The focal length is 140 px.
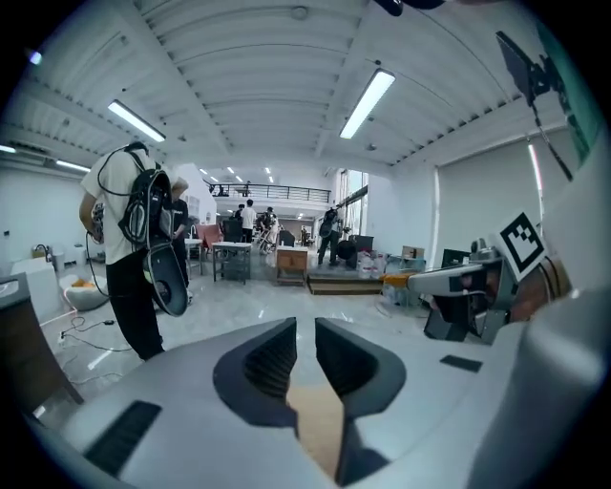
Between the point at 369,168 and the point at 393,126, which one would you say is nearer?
the point at 393,126

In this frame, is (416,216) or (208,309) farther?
(416,216)

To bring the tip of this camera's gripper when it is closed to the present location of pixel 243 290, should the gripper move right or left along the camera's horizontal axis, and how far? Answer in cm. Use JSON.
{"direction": "left", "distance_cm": 116.5}

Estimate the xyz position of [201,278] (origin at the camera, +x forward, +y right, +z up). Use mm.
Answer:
(2831, -2335, -769)

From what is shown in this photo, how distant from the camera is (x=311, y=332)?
156.4 centimetres

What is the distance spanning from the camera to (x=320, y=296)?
103.73 inches

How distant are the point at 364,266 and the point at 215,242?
373.5 cm

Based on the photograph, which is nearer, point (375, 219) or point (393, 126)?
point (393, 126)

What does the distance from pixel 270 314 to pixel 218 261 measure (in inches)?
78.53

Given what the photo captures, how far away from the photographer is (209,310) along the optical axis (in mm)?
1709

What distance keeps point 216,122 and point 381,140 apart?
317.2 cm

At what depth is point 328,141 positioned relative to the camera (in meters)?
2.648

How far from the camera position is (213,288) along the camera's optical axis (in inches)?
94.86

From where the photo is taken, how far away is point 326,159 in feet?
10.051

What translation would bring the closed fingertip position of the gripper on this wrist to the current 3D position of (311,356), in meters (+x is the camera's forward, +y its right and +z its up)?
(1.075, 0.058, -1.029)

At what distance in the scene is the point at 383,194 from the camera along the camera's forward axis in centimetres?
382.2

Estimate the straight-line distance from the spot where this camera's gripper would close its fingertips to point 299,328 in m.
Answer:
1.821

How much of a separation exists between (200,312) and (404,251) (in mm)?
3984

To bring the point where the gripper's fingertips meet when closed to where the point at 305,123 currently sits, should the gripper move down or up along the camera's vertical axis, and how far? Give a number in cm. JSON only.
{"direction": "up", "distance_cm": 217.7}

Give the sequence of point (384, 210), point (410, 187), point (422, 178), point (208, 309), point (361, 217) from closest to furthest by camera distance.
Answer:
point (208, 309) < point (422, 178) < point (410, 187) < point (384, 210) < point (361, 217)

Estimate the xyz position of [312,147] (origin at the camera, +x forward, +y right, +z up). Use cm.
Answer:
(289.5, 17.7, 219.2)

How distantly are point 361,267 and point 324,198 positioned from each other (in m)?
3.250

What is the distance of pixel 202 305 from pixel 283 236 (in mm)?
2133

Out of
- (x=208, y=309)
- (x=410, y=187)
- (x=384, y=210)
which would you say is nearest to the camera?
(x=208, y=309)

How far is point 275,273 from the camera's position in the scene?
9.808ft

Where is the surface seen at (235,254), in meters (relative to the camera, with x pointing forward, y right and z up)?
(3.303, -1.686, -0.242)

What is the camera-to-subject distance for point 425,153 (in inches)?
82.86
